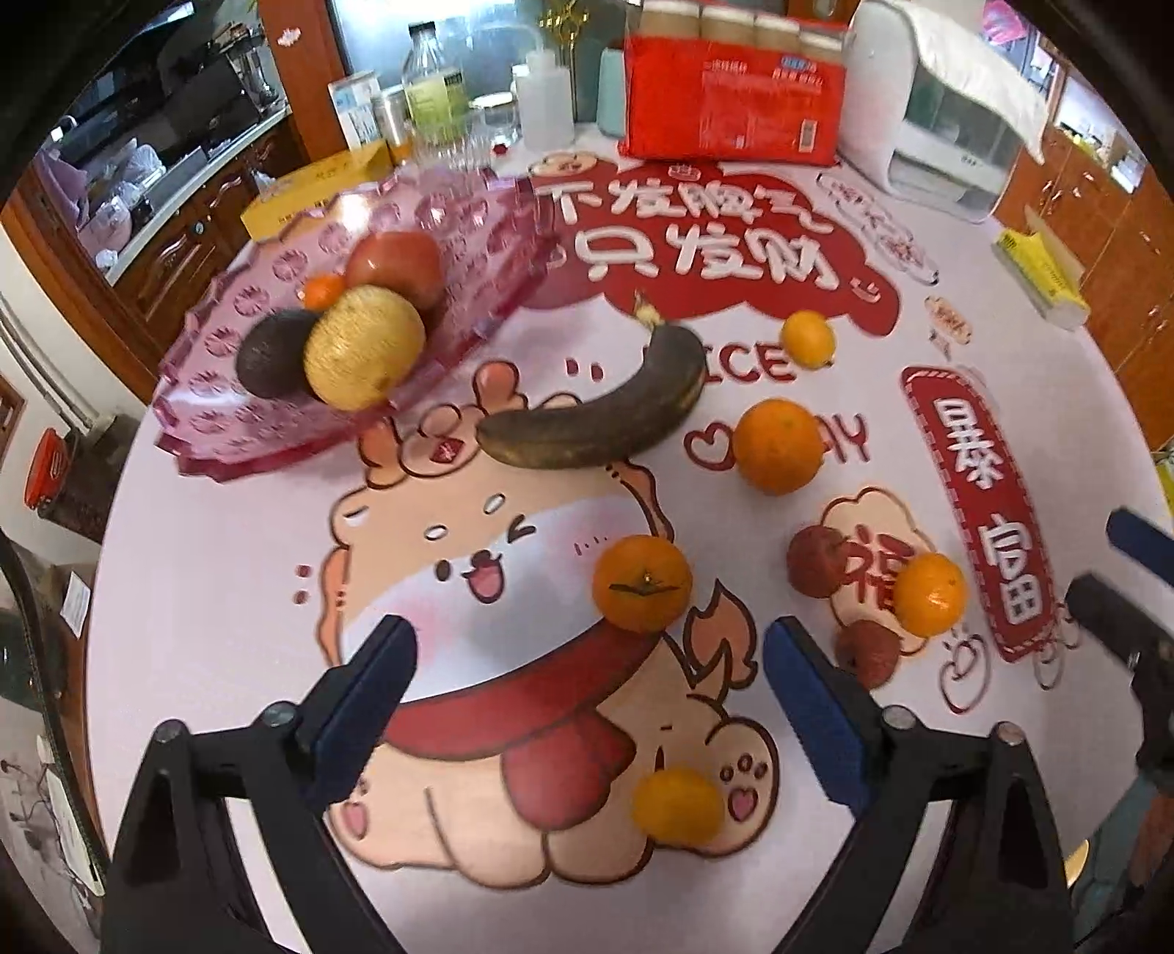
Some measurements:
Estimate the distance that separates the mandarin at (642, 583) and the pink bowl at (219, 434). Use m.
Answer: 0.241 m
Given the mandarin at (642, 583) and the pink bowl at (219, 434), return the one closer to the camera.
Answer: the mandarin
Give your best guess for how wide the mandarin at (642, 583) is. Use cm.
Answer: 3.9 cm
